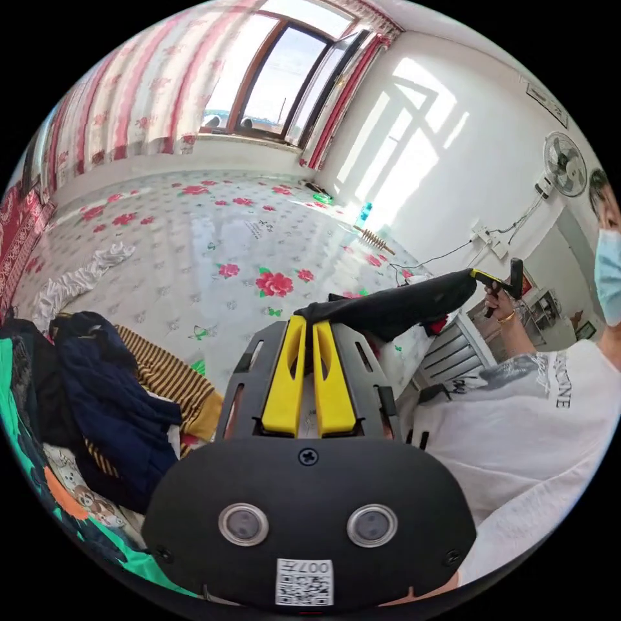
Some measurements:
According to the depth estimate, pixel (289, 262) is 84.0 cm from the camera.
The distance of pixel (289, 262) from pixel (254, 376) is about 81.6 cm.
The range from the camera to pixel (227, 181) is 125.6 cm.
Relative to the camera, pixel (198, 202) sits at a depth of 90.2 cm.
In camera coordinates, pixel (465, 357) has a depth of 124.7 cm.
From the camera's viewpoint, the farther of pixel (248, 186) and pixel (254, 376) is pixel (248, 186).
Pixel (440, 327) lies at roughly 90.7 cm from the camera.
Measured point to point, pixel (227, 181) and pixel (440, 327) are 199.3 cm apart.
